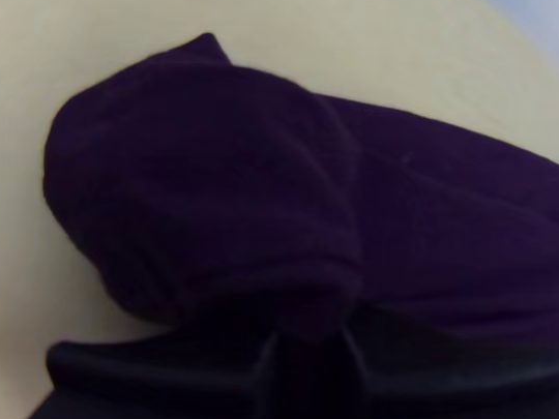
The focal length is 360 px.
How far is the point at x=519, y=222 from where the picture was taken, in mm? A rough figure will do. Tell me briefly.

Looks like 176 millimetres.

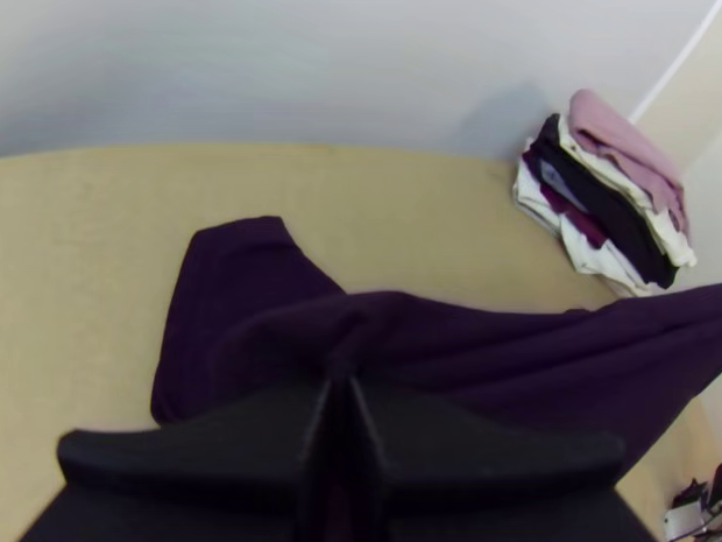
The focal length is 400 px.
How far is the point at x=466, y=176 from where the picture was taken, in mm? A rough figure will do. Tell me briefly.

Looks like 578 millimetres.

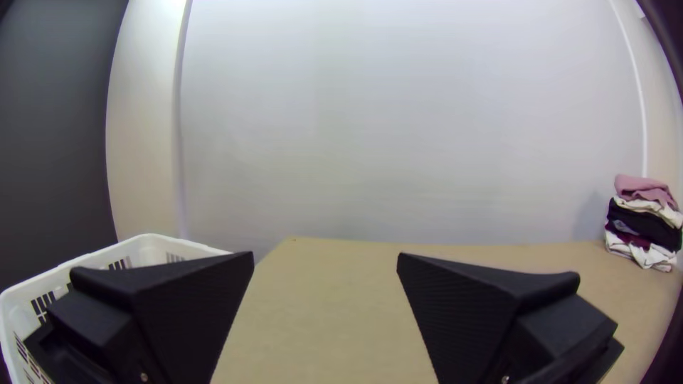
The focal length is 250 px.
How far is the point at x=170, y=187 from where the picture was taken, in mm? A rough figure will do. Tell me briefly.

Looks like 727 millimetres.

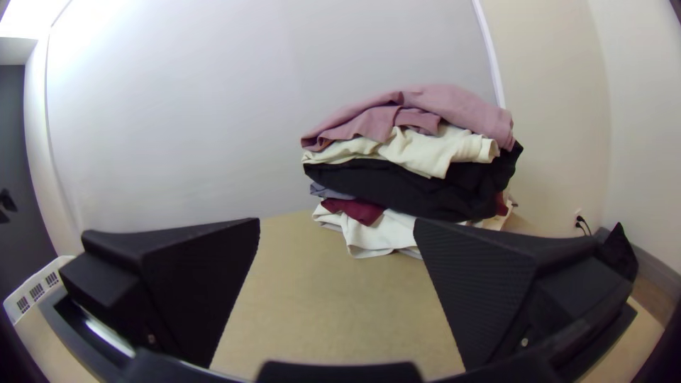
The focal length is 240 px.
How far is the point at x=196, y=23 from where the picture was taken, in mm? A rough figure will do. Tell me briefly.

Looks like 534 millimetres.

